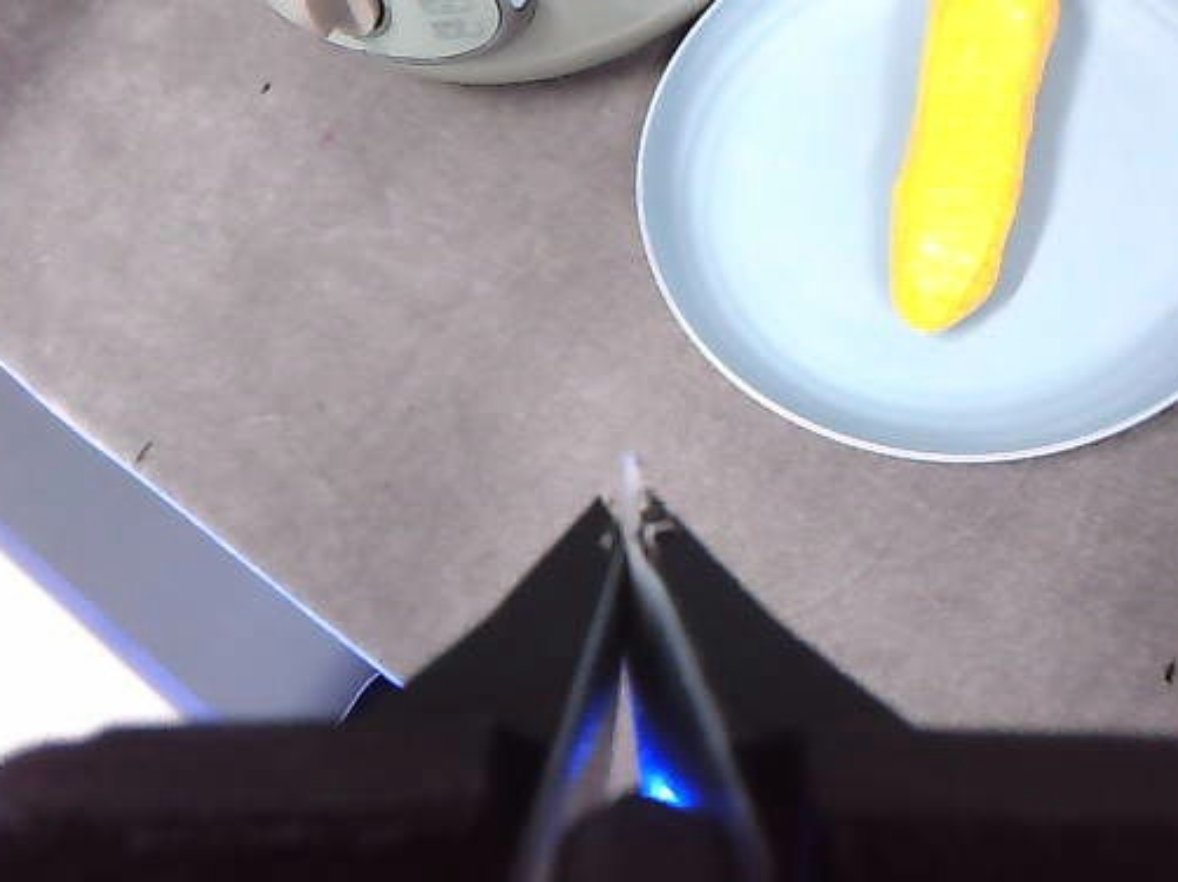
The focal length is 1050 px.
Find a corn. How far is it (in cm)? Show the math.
Position in the image: (972, 132)
Edges: (912, 124), (1029, 146)
Apparent size = √((1029 − 912)² + (146 − 124)²) = 119 px
Actual size ≈ 3.5 cm
Distance from the camera = focal length × actual size / apparent size = 1050 × 3.5 / 119 = 30.9 cm
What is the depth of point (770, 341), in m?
0.345
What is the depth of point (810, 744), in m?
0.058
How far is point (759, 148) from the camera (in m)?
0.371
